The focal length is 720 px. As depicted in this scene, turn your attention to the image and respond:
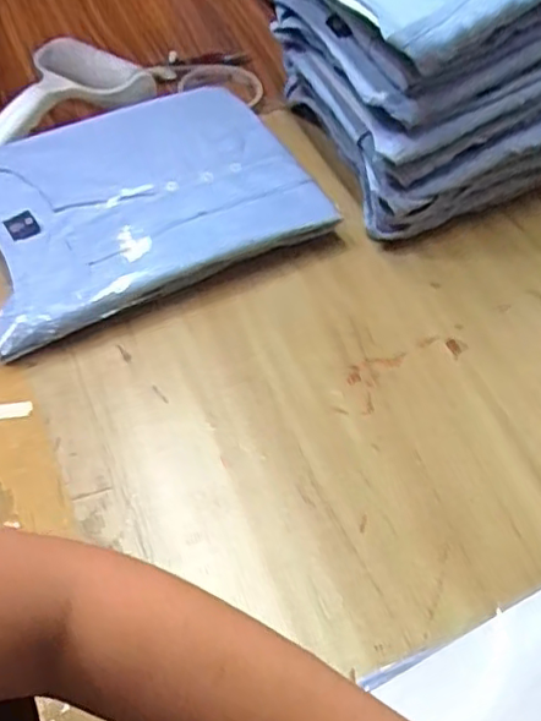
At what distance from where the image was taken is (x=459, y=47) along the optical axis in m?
0.514

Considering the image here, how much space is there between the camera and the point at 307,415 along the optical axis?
1.654ft

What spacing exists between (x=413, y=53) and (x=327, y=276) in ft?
0.551

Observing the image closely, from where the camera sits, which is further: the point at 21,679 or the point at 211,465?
the point at 211,465

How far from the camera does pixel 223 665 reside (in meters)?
0.283

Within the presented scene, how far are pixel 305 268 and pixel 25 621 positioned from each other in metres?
0.398

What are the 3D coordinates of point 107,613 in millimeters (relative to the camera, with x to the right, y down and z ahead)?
(-64, 99, 273)

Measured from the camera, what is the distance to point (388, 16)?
49.9cm

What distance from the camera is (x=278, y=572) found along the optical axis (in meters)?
0.433

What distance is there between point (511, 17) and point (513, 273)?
0.181 m

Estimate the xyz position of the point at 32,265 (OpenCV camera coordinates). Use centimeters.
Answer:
(-17.6, -6.8, 55.8)

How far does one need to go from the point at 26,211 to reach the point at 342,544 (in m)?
0.360

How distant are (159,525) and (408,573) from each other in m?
0.161

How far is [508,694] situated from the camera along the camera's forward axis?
35.4cm

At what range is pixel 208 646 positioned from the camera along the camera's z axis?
11.12 inches

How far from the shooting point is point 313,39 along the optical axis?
0.641 m

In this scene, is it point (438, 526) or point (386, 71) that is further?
point (386, 71)

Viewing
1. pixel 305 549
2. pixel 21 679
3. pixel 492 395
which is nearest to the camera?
pixel 21 679

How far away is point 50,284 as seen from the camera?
0.543 metres

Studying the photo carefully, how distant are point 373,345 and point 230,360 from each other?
0.356 feet

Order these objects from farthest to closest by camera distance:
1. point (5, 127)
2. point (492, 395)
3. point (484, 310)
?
point (5, 127) → point (484, 310) → point (492, 395)

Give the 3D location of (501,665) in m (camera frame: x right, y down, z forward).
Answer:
(0.123, 0.162, 0.360)

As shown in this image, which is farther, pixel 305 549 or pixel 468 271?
pixel 468 271
